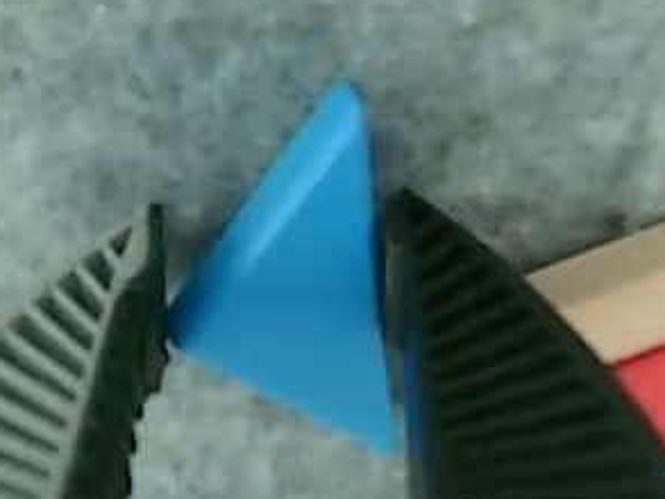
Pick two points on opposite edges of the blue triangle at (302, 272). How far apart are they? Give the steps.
Actual size ≈ 2.1 cm
Endpoints: (185, 283), (377, 266)
Apparent size = √((377 - 185)² + (283 - 266)²) = 193 px
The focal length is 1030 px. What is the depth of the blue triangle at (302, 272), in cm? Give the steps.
Depth = focal length × actual size / apparent size = 1030 × 2.1 / 193 = 11.2 cm
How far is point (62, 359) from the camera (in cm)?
9.7
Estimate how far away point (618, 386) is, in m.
0.092
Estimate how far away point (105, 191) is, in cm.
11.4
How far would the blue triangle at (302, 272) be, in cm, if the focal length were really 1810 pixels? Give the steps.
Depth = focal length × actual size / apparent size = 1810 × 2.1 / 193 = 19.7 cm
